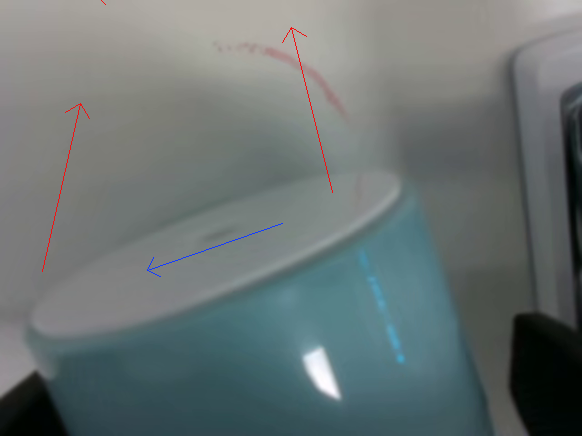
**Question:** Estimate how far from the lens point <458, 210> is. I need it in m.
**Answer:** 0.14

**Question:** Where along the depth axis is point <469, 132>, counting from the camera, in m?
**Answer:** 0.14

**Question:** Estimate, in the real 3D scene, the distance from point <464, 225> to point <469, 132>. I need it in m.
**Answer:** 0.02

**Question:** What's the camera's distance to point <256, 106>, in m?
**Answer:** 0.13

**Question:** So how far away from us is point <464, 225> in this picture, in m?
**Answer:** 0.14

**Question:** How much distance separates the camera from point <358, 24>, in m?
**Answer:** 0.13

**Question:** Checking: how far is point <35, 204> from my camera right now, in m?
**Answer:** 0.13

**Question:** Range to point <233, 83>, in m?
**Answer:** 0.13

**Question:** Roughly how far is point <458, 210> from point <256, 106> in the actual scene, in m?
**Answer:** 0.06

